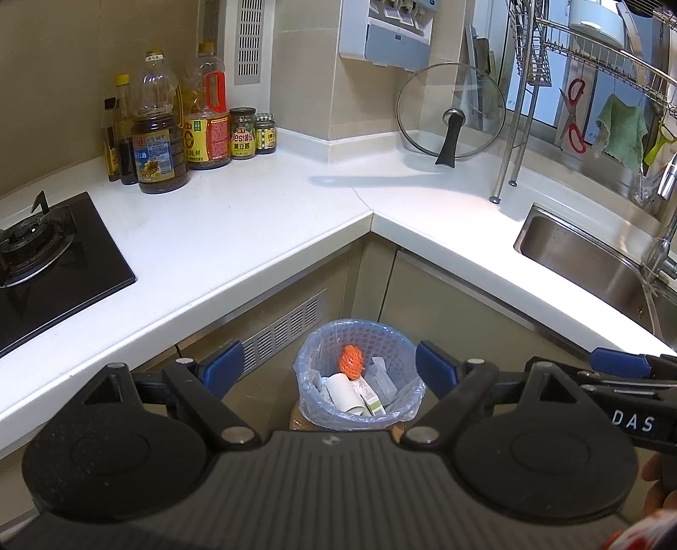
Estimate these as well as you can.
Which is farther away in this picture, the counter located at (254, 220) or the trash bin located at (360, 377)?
trash bin

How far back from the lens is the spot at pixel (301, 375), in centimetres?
53.8

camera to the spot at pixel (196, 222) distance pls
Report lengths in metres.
0.471

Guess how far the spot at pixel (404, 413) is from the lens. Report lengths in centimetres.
50.0

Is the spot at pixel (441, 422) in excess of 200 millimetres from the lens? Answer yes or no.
No.

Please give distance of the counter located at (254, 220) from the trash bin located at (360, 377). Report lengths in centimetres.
41.7

